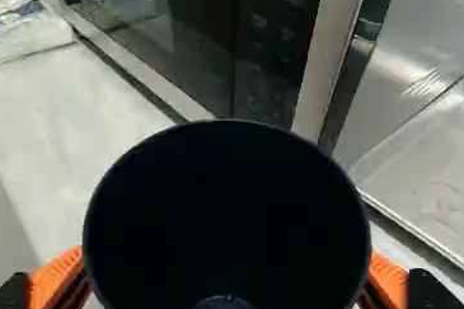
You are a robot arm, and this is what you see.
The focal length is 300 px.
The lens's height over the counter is 25 cm.
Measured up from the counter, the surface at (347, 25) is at 18 cm.
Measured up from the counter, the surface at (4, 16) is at 4 cm.
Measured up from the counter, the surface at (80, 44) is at 0 cm.
